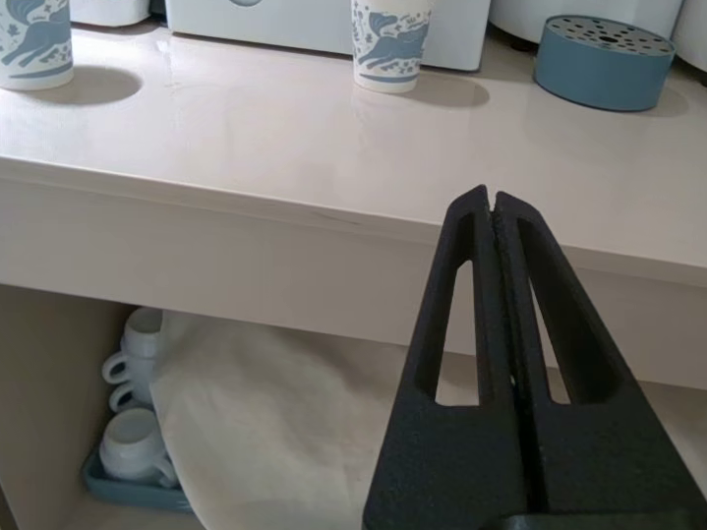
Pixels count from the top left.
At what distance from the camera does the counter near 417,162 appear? 0.420m.
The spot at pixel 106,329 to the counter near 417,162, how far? 0.481m.
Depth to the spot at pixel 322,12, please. 0.552m.
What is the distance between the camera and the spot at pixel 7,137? 0.409m.
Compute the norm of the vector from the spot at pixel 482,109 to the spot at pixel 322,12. 0.165m.
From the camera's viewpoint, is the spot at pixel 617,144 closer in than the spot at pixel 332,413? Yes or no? Yes.
